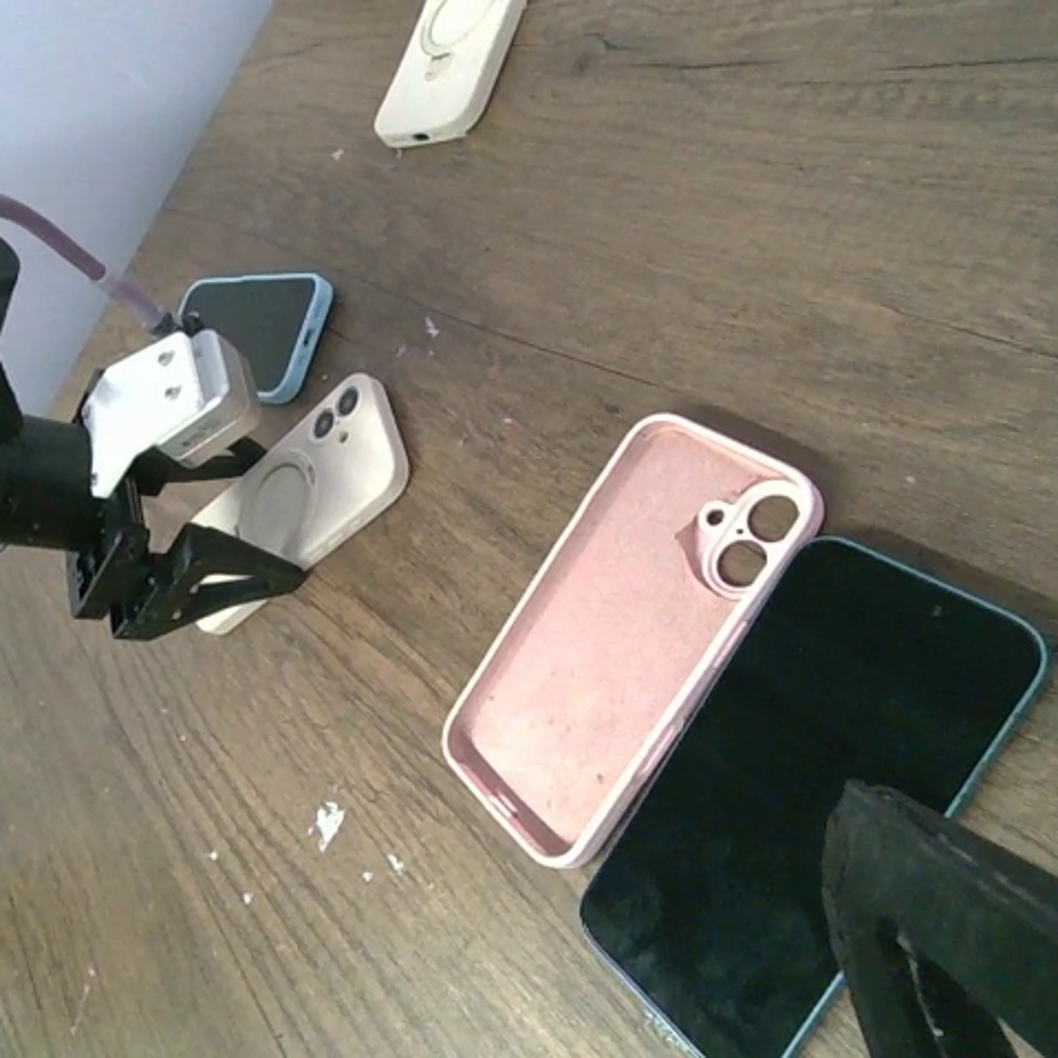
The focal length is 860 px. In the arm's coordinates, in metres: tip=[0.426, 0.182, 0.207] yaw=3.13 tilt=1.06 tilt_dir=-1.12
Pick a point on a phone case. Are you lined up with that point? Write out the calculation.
Phone case: at (638, 607)
Spot straight below the gripper: (869, 904)
Gap right in the image ≈ -0.054 m
Gap up in the image ≈ 0.095 m
Image right, in the arm's axes = (cos(yaw), sin(yaw)) = (cos(3.13), sin(3.13)) = (-1.000, 0.012)
Image up, in the arm's axes = (-sin(yaw), cos(yaw)) = (-0.012, -1.000)
Move = gap right × image right + gap up × image up = -0.054 × (-1.000, 0.012) + 0.095 × (-0.012, -1.000) = (0.053, -0.096) m
Goal = tip + move = (0.426, 0.182) + (0.053, -0.096) = (0.479, 0.086) m
Length of the move = √(0.053² + (-0.096)²) = 0.110 m
Lined up (within 0.02 m)? 0.110 ≥ 0.02, so no
